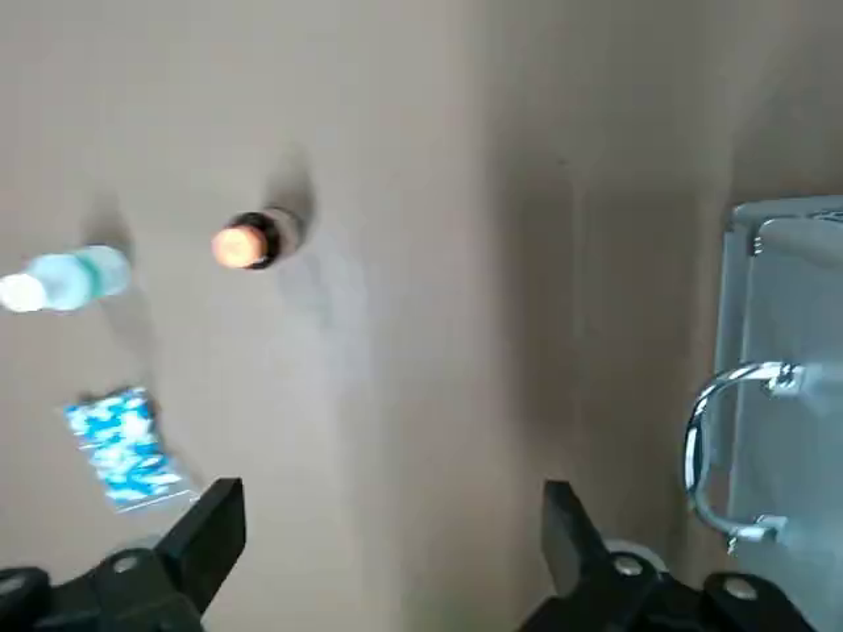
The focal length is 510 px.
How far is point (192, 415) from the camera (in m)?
0.512
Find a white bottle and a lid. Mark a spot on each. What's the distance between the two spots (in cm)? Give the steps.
White bottle: at (62, 282), depth ≈ 40.2 cm
Lid: at (21, 290), depth ≈ 38.0 cm
Gap in the image plane ≈ 1.7 cm
Depth gap = 40.2 - 38.0 = 2.2 cm
Distance = √(gap in the image plane² + depth gap²) = √(1.7² + 2.2²) = 2.8 cm
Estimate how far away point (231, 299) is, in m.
0.478
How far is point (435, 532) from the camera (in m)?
0.534
